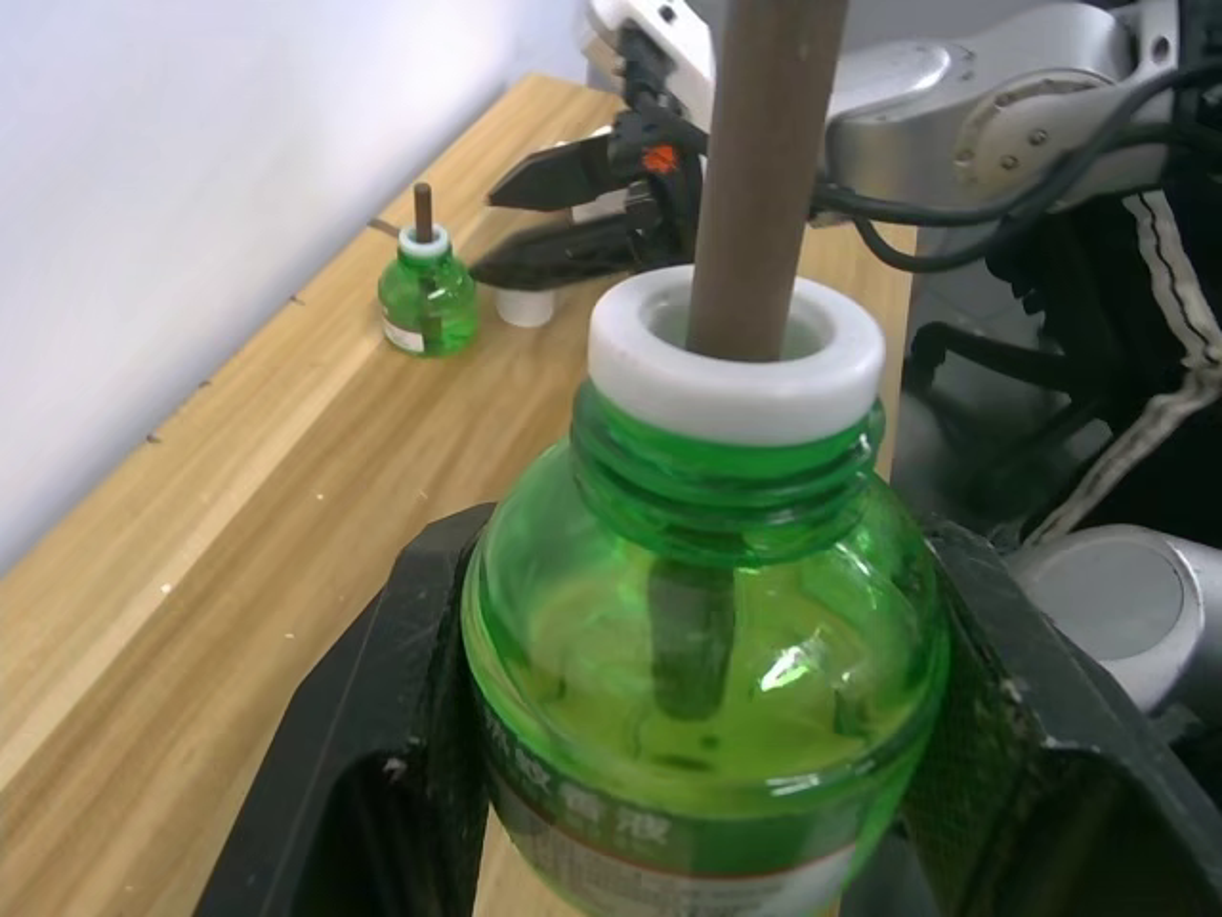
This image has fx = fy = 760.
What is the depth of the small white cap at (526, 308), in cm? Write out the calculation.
Actual size ≈ 2.8 cm
Endpoints: (496, 307), (554, 310)
Apparent size = √((554 - 496)² + (310 - 307)²) = 58 px
Distance = focal length × actual size / apparent size = 760 × 2.8 / 58 = 36.7 cm
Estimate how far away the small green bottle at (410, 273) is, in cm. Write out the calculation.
Actual size ≈ 3.7 cm
Endpoints: (381, 278), (462, 265)
Apparent size = √((462 - 381)² + (278 - 265)²) = 82 px
Distance = focal length × actual size / apparent size = 760 × 3.7 / 82 = 34.3 cm
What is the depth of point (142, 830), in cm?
22.2
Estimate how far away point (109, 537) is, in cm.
28.6
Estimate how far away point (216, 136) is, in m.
0.306
